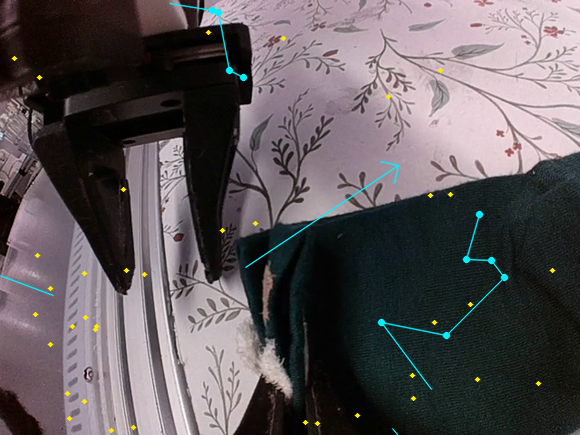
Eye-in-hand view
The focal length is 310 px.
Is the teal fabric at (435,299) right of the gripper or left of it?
right
